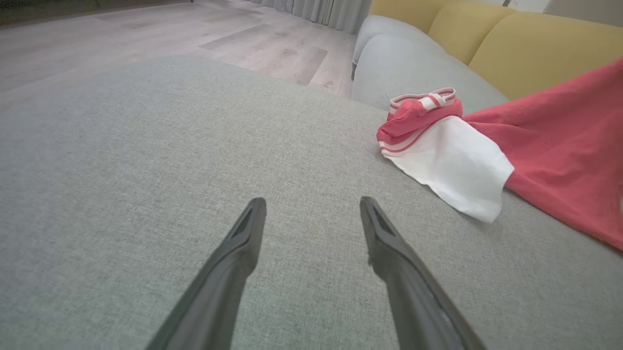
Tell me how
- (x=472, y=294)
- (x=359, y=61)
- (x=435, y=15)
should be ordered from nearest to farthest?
(x=472, y=294) → (x=359, y=61) → (x=435, y=15)

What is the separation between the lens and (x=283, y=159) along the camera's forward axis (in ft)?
0.727

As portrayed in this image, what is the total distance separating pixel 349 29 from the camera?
10.322 feet

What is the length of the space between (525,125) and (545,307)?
9.01 inches

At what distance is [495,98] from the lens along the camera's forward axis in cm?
71.9

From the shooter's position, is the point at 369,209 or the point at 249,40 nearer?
the point at 369,209

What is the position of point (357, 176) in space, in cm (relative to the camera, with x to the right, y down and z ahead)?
(4.3, -0.9, 22.7)

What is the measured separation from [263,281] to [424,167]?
20.4 cm

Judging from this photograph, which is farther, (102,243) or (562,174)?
(562,174)

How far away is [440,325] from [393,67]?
844 mm

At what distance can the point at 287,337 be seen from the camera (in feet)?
0.420

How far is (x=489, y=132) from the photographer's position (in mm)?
293

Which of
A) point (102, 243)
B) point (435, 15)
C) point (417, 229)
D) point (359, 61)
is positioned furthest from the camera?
point (435, 15)

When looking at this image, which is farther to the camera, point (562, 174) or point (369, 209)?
point (562, 174)

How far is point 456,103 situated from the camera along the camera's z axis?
254mm

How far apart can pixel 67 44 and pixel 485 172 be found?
176.0 centimetres

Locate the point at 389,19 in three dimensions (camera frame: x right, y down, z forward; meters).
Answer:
(0.666, -1.419, 1.984)

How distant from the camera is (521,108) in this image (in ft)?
0.945

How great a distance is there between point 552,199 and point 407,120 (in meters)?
0.191

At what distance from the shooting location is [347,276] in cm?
15.7

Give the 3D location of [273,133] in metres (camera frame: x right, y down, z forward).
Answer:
(-0.040, -0.054, 0.249)

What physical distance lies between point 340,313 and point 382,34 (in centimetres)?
158.4

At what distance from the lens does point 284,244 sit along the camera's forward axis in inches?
6.40
